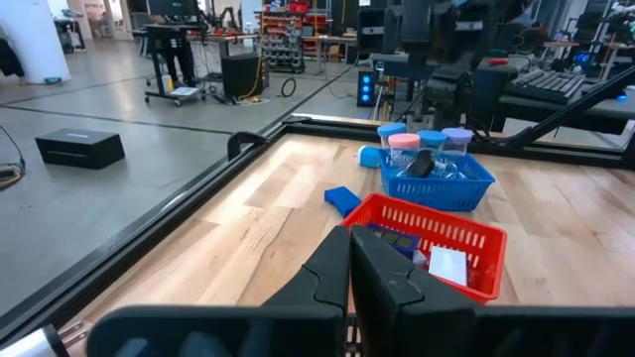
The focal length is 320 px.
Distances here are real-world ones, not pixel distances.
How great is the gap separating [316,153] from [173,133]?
298.2 cm

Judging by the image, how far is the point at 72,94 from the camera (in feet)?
14.714

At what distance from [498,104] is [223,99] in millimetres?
3942

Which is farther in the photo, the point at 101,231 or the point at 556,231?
the point at 101,231

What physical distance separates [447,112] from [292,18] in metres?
5.037

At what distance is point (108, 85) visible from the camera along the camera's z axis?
193.71 inches

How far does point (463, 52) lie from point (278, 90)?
4.766 meters

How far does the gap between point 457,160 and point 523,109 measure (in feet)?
1.861

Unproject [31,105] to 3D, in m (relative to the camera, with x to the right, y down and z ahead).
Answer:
(-3.562, -0.934, 3.914)

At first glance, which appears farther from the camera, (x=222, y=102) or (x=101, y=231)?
(x=222, y=102)

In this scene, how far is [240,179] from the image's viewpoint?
1.797 ft

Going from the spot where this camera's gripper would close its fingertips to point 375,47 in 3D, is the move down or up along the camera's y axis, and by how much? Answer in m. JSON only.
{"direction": "up", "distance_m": 0.232}

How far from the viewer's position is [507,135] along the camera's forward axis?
0.745 metres

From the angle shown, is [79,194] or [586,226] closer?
[586,226]

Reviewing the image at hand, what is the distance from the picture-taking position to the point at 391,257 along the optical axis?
7.9cm

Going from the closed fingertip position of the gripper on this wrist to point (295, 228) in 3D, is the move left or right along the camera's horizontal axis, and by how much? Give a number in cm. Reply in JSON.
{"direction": "left", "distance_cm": 4.3}

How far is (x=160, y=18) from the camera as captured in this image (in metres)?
3.836

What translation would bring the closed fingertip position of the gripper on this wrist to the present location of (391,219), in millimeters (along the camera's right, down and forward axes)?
(76, 28, 282)

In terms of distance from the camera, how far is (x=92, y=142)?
8.063ft

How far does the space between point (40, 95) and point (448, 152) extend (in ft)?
18.735

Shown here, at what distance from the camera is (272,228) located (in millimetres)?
425

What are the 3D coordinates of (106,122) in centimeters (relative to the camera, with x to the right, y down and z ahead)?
(-232.3, -64.1, 345.9)

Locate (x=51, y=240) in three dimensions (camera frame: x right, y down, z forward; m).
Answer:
(-1.437, 0.315, 1.694)

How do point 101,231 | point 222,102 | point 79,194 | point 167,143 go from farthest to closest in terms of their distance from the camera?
point 222,102 > point 167,143 > point 79,194 > point 101,231

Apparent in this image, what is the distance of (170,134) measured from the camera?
3189 millimetres

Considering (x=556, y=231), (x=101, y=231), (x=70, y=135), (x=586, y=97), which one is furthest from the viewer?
(x=70, y=135)

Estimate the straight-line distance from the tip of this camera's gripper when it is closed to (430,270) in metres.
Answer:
0.233
